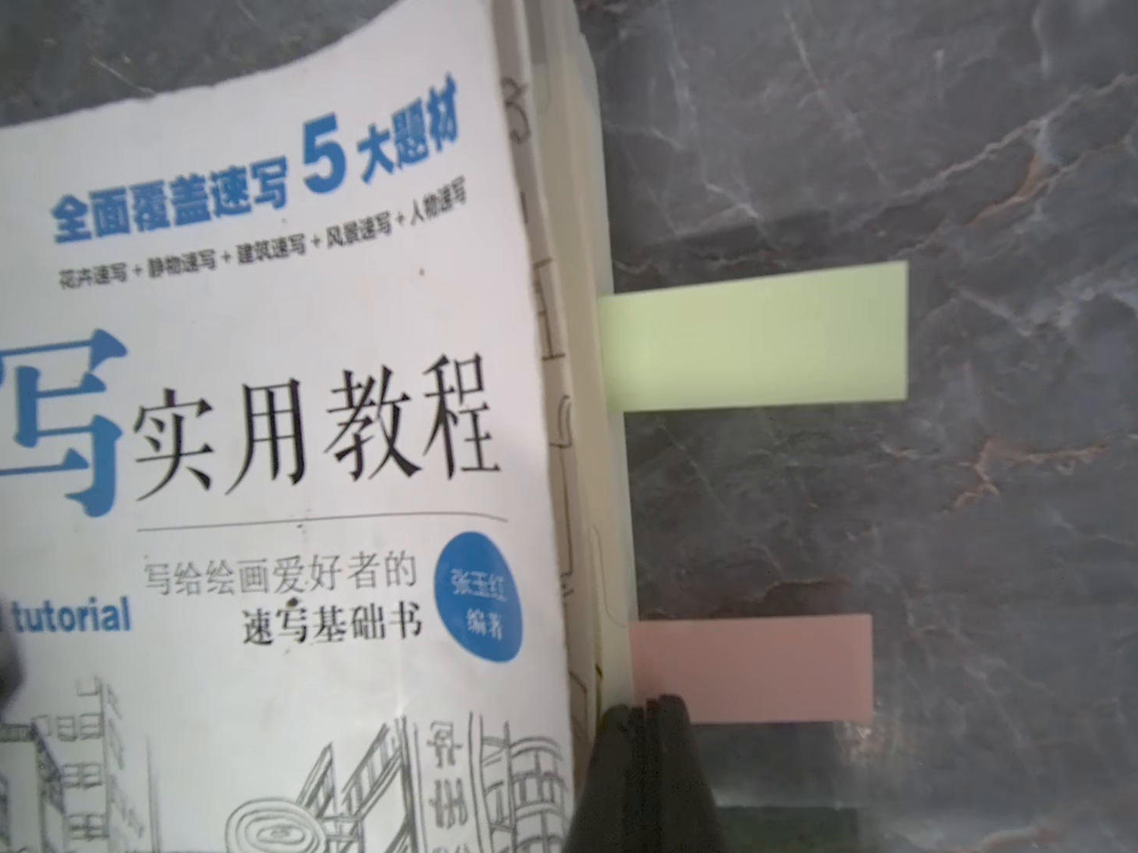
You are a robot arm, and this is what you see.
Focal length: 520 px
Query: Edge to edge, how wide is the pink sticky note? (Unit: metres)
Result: About 0.020 metres.
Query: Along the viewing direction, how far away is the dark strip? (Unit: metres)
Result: About 0.108 metres.
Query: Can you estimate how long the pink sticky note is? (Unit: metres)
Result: About 0.046 metres.
